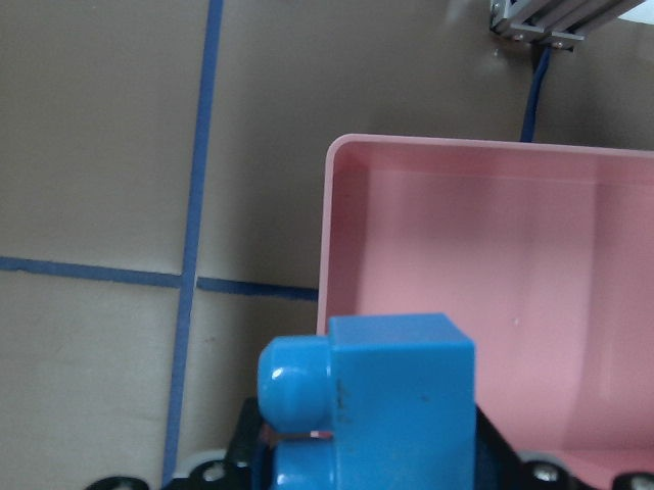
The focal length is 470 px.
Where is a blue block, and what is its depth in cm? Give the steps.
Position in the image: (393, 399)
Edge pixels: (258, 401), (474, 401)
Size in the image = 474 - 258 = 216 px
True size: about 6.1 cm
Distance = focal length * true size / size in the image = 470 * 6.1 / 216 = 13.3 cm
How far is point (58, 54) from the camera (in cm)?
32.2
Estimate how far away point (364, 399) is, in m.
0.126
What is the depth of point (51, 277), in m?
0.335
